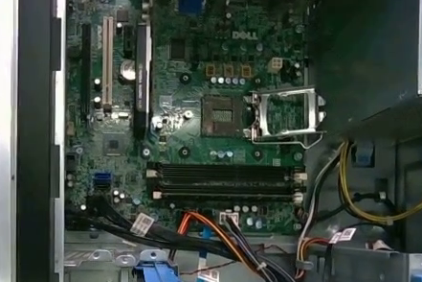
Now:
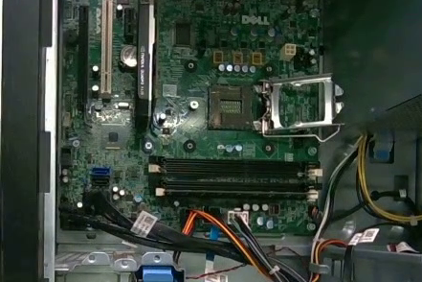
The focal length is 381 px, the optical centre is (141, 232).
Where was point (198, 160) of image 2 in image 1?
[192, 165]
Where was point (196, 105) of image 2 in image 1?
[190, 114]
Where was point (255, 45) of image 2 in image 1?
[244, 59]
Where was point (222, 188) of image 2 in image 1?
[214, 191]
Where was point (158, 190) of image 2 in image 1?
[155, 193]
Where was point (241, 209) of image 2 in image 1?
[232, 211]
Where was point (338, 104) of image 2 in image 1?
[321, 113]
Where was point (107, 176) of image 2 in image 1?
[108, 181]
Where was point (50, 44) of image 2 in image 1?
[59, 68]
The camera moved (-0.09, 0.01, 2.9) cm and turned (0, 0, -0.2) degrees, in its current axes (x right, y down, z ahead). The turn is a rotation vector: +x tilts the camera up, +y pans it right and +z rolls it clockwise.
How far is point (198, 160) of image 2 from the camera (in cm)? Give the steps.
Same point in image 1: (192, 165)
Lens distortion: small
Without the rotation = (192, 165) rotated by (0, 0, 0.2) degrees = (192, 165)
Parallax in x = 192 - 198 = -6 px, too small to triangulate
Depth by eye ~ 34.8 cm
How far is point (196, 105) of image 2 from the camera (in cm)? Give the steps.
Same point in image 1: (190, 114)
Lens distortion: small
Without the rotation = (190, 114) rotated by (0, 0, 0.2) degrees = (190, 114)
Parallax in y = 114 - 105 = 9 px, too small to triangulate
Depth by eye ~ 35.2 cm
